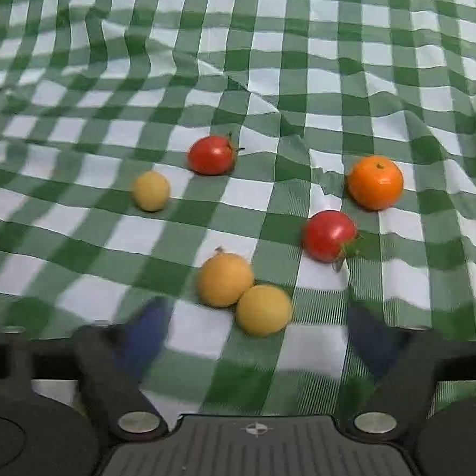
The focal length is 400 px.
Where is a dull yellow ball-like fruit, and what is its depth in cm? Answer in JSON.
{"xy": [263, 311], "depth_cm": 18.6}
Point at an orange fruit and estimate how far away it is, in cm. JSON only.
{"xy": [374, 180], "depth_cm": 26.0}
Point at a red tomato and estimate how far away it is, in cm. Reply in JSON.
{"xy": [329, 233], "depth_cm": 22.8}
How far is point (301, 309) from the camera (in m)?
0.206
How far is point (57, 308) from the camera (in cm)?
19.4
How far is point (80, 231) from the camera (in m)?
0.245
